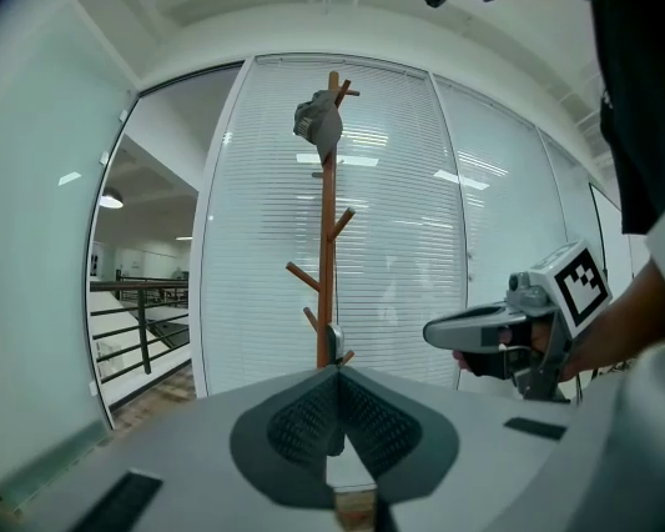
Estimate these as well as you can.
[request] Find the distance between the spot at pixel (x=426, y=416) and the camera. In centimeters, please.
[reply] 5
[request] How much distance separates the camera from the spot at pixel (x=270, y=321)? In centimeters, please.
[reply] 63
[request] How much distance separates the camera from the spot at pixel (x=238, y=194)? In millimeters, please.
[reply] 663
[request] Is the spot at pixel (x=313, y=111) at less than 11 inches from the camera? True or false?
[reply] False
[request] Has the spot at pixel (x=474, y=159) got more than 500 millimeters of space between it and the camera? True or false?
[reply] True
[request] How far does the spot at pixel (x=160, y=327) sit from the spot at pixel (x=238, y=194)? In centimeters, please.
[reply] 256
